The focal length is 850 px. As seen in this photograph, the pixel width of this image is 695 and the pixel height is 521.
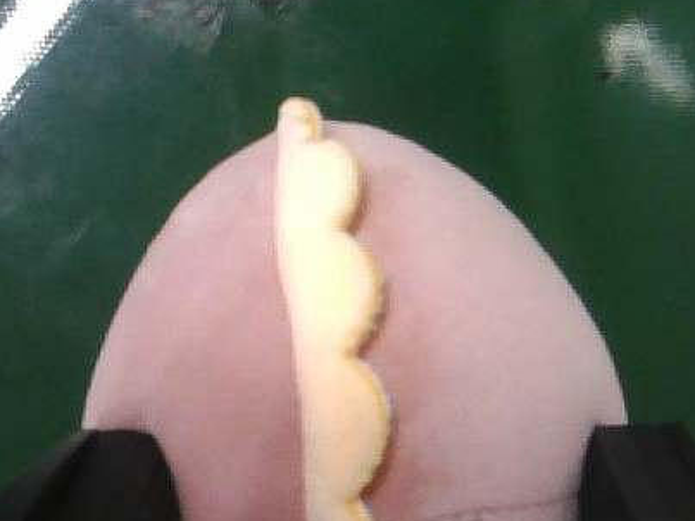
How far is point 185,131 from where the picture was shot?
20.2cm

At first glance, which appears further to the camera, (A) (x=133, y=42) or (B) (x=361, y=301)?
(A) (x=133, y=42)

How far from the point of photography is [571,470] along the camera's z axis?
0.106 meters

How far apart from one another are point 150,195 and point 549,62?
0.330 ft

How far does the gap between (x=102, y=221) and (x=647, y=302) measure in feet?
0.423

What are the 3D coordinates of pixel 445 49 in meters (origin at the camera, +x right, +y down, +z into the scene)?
(0.024, -0.051, 0.207)

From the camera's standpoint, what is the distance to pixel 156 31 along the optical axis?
206 millimetres

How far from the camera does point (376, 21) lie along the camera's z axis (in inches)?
8.15

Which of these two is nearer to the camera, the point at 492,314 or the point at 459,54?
the point at 492,314

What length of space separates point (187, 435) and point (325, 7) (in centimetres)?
13.0

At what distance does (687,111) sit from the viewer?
204 millimetres

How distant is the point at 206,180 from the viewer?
0.127 metres

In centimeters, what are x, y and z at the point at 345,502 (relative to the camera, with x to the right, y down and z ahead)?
(0.0, 2.7, 9.5)

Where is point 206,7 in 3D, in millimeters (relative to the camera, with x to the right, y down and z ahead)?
(-34, -60, 207)

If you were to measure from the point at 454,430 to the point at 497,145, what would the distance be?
0.118 metres

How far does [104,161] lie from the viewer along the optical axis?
0.201m

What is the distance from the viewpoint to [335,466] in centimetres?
9.5

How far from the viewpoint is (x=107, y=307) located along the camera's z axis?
0.197m

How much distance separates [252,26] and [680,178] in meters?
0.109

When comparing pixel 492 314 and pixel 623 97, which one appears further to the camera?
pixel 623 97

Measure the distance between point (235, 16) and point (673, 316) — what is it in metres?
0.126
